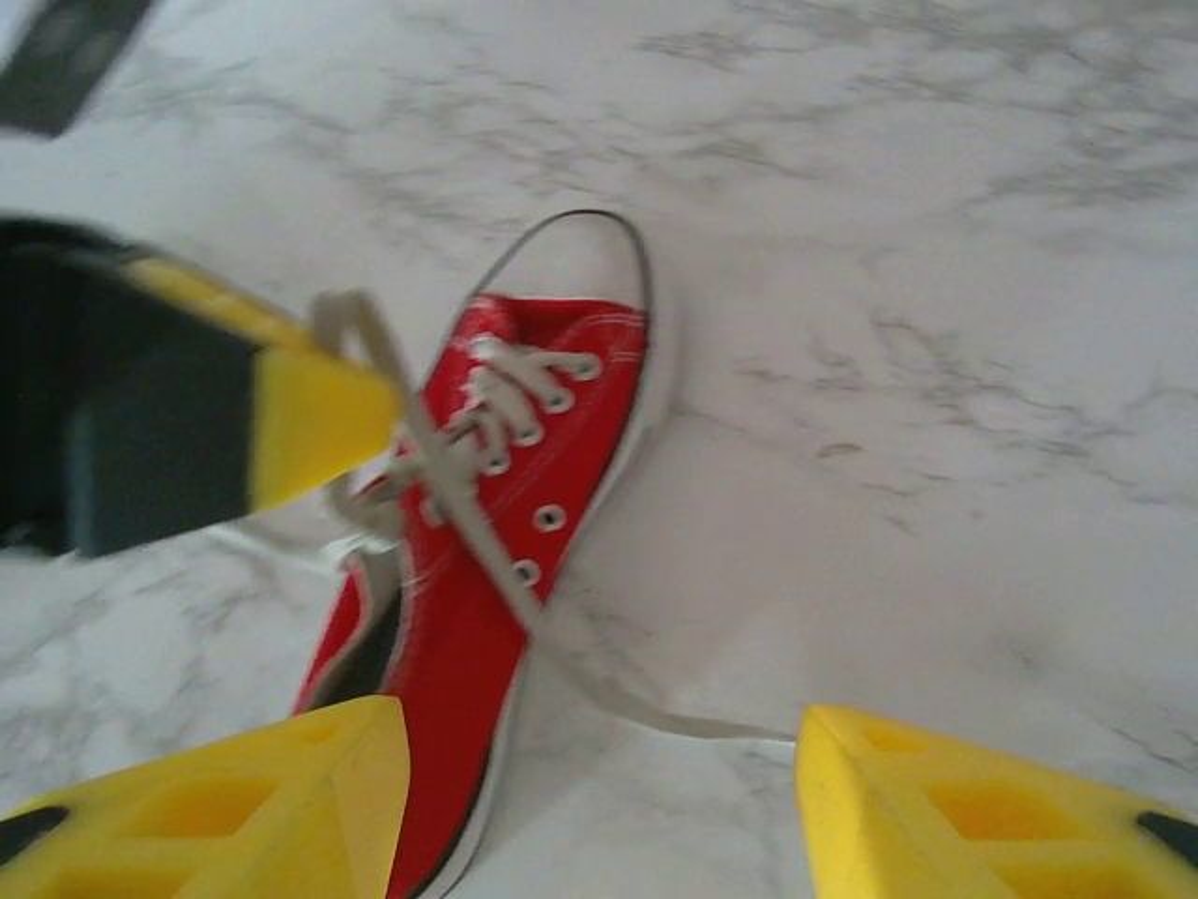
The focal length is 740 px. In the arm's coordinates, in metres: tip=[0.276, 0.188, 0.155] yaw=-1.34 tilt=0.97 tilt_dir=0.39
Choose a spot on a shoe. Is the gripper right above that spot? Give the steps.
Shoe: at (547, 388)
Spot straight below the gripper: (717, 819)
Error right in the picture: about -0.041 m
Error up in the picture: about 0.126 m
Picture right, in the arm's axes = (cos(yaw), sin(yaw)) = (cos(-1.34), sin(-1.34)) = (0.229, -0.973)
Picture up, in the arm's axes = (-sin(yaw), cos(yaw)) = (0.973, 0.229)
Move = error right * picture right + error up * picture up = -0.041 * (0.229, -0.973) + 0.126 * (0.973, 0.229) = (0.113, 0.069) m
New position = tip + move = (0.276, 0.188) + (0.113, 0.069) = (0.389, 0.257) m
Distance to move = sqrt(0.113^2 + 0.069^2) = 0.132 m
Lined up (within 0.02 m)? 0.132 >= 0.02, so no
